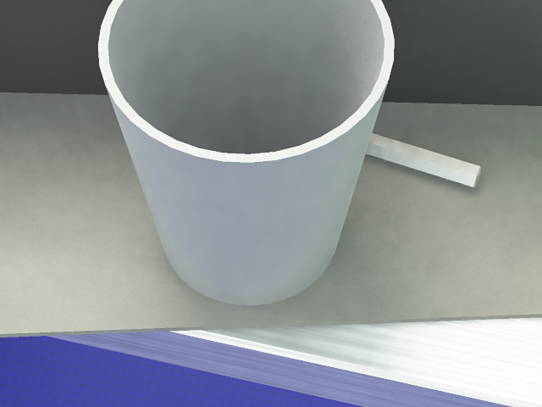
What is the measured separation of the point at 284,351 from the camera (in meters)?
0.560

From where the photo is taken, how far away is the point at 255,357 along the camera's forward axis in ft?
1.856

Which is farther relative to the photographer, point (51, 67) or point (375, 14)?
point (51, 67)

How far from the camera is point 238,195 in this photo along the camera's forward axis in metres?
0.492

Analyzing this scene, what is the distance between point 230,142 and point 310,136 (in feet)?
0.103

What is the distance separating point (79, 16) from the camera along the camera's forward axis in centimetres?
58.2

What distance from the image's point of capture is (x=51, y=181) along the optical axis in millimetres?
597

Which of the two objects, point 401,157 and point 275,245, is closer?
point 275,245

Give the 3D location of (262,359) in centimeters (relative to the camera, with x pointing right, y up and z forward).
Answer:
(-0.3, -5.4, 56.5)

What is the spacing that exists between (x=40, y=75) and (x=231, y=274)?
123 millimetres

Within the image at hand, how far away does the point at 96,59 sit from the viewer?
602mm

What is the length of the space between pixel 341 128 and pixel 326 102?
8.0 cm

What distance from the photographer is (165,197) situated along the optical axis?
0.513 m

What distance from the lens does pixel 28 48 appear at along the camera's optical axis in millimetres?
598

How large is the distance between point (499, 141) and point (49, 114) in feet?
0.558

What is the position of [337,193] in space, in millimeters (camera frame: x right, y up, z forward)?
(21, 3, 517)

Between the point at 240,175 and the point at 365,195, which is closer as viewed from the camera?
the point at 240,175
